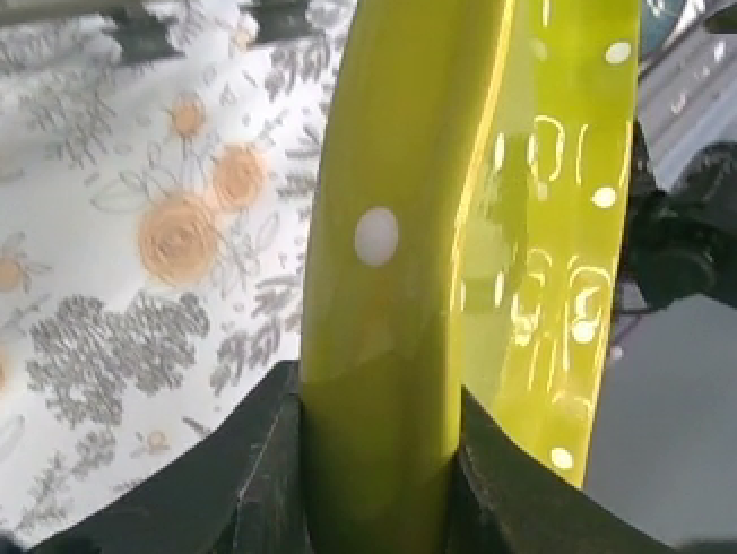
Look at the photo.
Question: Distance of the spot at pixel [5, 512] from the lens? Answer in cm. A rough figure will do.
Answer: It's 36 centimeters away.

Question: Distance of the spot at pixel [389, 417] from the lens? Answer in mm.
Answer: I'd estimate 111 millimeters.

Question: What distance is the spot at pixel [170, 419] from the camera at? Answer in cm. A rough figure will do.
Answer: It's 40 centimeters away.

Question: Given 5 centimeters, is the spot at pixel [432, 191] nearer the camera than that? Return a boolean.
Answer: False

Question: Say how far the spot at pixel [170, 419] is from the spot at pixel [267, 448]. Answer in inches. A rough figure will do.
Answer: Around 12 inches.

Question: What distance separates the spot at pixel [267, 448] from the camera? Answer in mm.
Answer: 105 millimeters or so.

